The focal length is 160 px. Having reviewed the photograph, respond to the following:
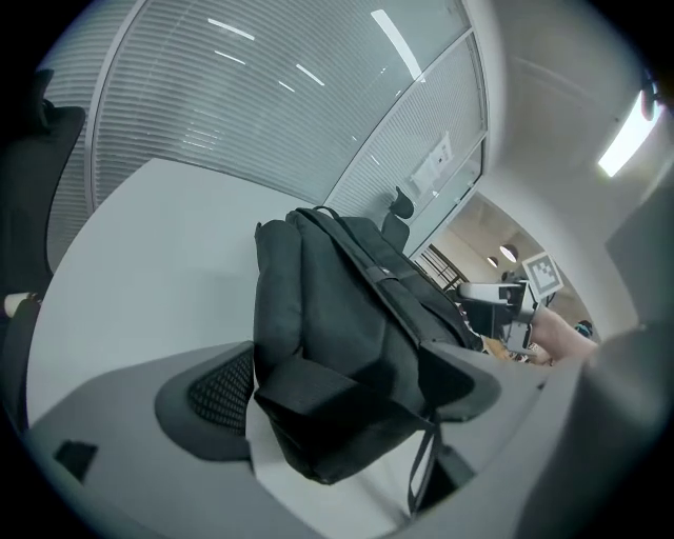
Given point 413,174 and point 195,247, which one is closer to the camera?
point 195,247

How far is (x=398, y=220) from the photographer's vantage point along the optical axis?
103.1cm

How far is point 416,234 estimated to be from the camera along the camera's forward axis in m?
1.867

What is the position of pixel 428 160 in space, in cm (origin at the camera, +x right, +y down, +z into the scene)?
(66.1, -80.5, 95.1)

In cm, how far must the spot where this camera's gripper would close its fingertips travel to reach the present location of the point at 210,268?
26.9

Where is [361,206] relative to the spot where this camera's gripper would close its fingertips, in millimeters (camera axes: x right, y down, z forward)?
(148, -474, 916)

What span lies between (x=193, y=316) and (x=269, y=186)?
0.632 meters

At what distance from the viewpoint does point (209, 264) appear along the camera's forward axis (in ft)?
0.777

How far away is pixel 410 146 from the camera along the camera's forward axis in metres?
0.808

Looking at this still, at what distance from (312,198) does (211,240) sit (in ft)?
2.034

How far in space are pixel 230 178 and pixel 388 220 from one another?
2.713ft

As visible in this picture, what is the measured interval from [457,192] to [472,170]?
0.358 m

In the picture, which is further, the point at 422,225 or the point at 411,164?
the point at 422,225

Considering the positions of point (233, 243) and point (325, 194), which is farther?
point (325, 194)

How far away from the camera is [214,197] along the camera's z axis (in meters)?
0.355

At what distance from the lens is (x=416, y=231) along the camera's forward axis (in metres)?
1.788

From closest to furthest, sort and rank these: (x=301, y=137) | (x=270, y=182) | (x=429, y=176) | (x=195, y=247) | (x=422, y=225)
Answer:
1. (x=195, y=247)
2. (x=301, y=137)
3. (x=270, y=182)
4. (x=429, y=176)
5. (x=422, y=225)

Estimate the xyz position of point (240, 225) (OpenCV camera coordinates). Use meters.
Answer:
(-0.246, -0.109, 0.356)

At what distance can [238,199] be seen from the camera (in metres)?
0.422

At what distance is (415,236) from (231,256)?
2063 mm

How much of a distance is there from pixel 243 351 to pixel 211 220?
366 mm

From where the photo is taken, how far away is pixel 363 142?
0.673m

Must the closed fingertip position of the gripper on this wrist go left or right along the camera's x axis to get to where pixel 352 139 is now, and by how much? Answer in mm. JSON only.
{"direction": "right", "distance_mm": 57}

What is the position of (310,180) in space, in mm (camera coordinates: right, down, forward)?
(-138, -429, 705)

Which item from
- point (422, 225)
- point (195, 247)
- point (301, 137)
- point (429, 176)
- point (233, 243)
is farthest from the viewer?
point (422, 225)

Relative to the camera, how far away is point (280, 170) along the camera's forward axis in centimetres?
59.6
